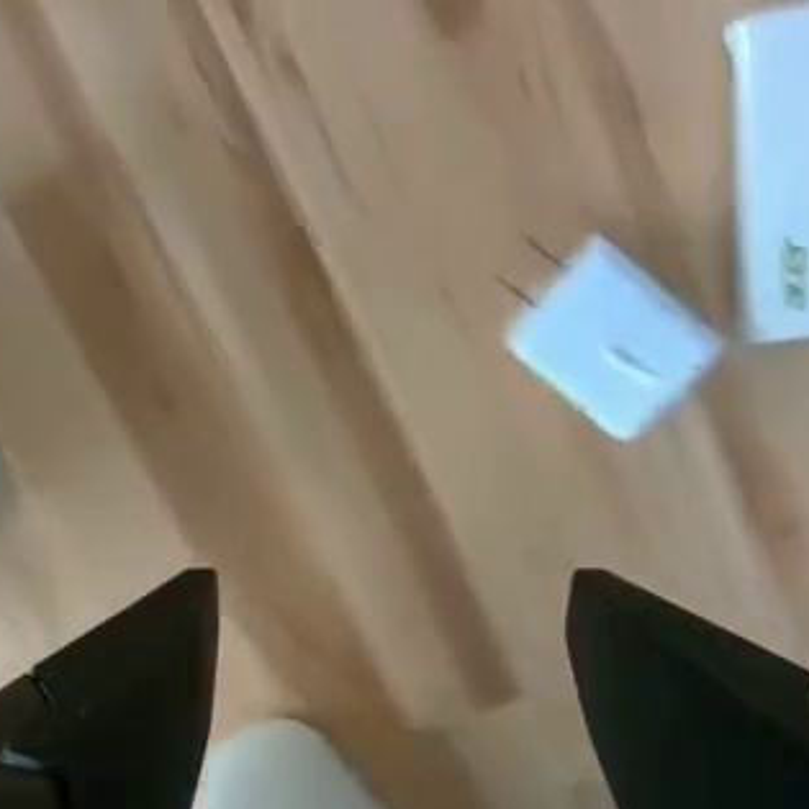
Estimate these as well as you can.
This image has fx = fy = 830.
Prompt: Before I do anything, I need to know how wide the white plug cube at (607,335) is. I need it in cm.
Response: I'd say 4.7 centimeters.

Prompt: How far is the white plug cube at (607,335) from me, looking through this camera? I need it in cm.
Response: It's roughly 22.3 centimeters from the lens.

